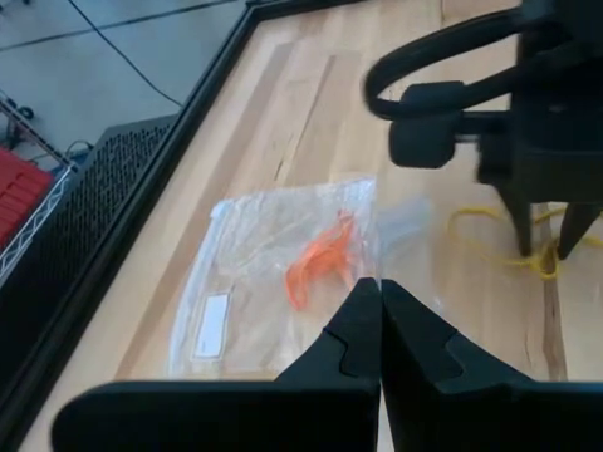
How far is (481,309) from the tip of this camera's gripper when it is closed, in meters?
0.169

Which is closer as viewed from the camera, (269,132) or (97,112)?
(269,132)

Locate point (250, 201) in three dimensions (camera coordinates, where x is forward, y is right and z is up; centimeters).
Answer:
(38.2, -4.6, 2.2)

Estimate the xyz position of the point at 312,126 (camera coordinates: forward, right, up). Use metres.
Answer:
(0.420, 0.012, 0.102)

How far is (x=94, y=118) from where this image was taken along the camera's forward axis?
2297 mm

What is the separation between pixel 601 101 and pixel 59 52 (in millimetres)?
3750

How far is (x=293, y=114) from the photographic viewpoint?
0.443 metres

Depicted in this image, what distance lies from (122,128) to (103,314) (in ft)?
2.050

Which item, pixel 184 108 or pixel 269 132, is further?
pixel 184 108

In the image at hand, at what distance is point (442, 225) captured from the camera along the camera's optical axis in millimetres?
293

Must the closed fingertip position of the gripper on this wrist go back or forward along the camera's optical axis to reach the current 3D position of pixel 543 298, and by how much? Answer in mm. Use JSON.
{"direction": "forward", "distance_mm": 128}

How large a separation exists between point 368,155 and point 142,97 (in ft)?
7.215

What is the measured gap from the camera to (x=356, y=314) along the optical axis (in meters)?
0.081

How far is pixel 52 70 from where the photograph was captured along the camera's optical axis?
2974mm

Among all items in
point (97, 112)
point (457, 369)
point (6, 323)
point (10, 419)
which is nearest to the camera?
point (457, 369)

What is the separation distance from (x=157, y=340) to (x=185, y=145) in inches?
9.28

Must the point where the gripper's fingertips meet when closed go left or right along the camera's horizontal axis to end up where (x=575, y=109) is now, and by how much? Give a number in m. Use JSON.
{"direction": "right", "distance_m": 0.095}

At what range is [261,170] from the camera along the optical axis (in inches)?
15.92

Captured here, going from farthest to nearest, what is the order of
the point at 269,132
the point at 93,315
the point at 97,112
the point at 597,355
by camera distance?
the point at 97,112, the point at 269,132, the point at 93,315, the point at 597,355

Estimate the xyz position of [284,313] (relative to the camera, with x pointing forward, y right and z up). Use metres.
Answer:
(0.296, -0.011, -0.063)

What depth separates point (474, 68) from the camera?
38.8 centimetres

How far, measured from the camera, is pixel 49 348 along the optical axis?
0.337m

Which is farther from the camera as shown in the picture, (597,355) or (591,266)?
(591,266)

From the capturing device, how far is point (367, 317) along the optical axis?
0.080 m

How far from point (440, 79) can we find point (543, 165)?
26.4cm

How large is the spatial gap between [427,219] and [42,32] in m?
4.291

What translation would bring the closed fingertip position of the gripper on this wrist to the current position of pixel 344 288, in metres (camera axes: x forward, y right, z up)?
(0.182, 0.010, -0.024)
